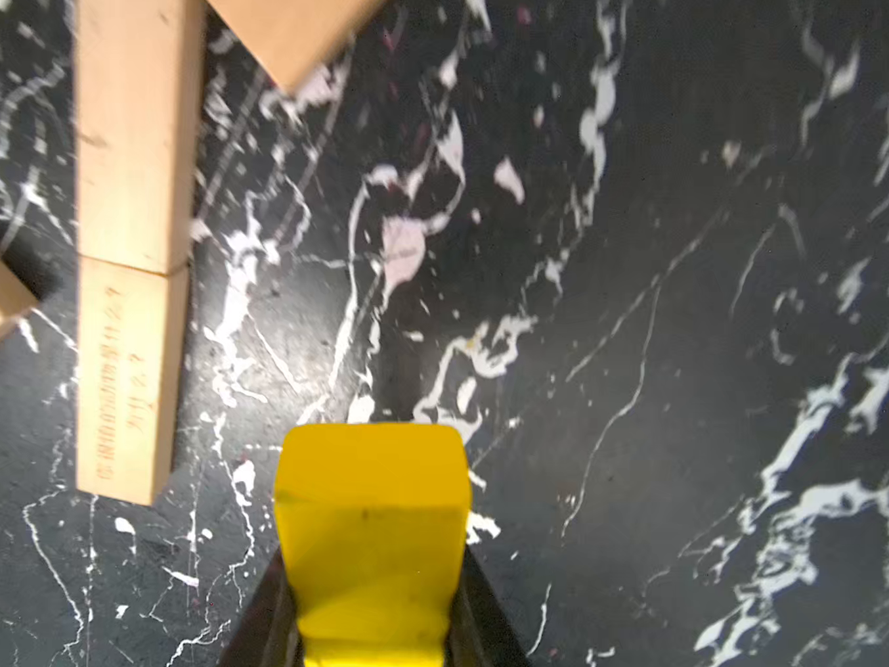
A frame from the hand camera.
How long is the tan wood block at pixel column 133, row 305 in reality? Report lengths in cm.

7.3

How far is the tan wood block at pixel column 133, row 305 from the yellow block at pixel column 374, row 497? Report lengths in cm.

9.4

Estimate the camera's range to the tan wood block at pixel column 133, row 305. Report lengths in cm.

12.5

